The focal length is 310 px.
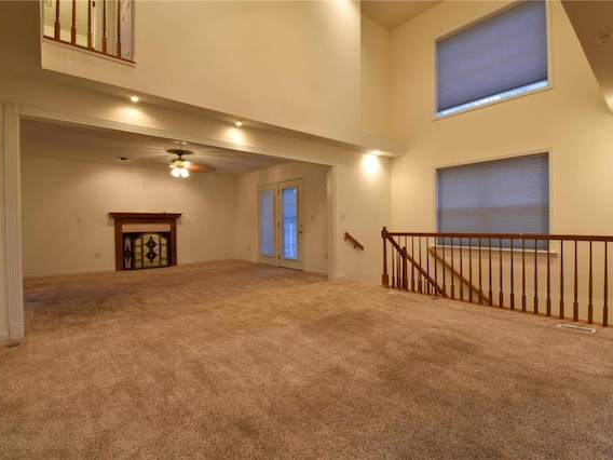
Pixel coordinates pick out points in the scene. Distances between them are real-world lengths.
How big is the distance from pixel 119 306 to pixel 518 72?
24.6 ft

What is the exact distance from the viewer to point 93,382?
2.27 m

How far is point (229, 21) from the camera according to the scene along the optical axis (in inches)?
174

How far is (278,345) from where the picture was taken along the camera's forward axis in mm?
2865

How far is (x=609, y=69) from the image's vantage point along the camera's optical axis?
2656mm

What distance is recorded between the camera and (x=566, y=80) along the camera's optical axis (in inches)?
187

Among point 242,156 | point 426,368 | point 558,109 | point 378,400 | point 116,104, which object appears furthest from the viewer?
point 242,156

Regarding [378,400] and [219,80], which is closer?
[378,400]

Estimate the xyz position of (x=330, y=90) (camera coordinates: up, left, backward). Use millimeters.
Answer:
(2516, -451, -5579)

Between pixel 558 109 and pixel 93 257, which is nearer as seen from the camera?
pixel 558 109

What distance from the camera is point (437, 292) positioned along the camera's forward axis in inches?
213

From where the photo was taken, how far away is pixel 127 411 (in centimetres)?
190

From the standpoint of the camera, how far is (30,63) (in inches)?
121

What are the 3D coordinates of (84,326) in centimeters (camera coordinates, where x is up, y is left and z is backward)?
(-106, 243, -353)

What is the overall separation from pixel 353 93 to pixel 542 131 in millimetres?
3312

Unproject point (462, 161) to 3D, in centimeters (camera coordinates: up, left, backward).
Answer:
(136, -310, -602)

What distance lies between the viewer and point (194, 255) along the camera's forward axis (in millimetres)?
9222

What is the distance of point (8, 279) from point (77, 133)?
3.10 meters

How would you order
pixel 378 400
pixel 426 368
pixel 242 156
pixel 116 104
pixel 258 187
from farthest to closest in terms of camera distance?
1. pixel 258 187
2. pixel 242 156
3. pixel 116 104
4. pixel 426 368
5. pixel 378 400

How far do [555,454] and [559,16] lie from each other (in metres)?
6.29

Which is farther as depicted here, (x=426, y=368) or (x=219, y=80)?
(x=219, y=80)

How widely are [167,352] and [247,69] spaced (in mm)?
3886

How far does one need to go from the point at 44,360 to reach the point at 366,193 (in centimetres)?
568
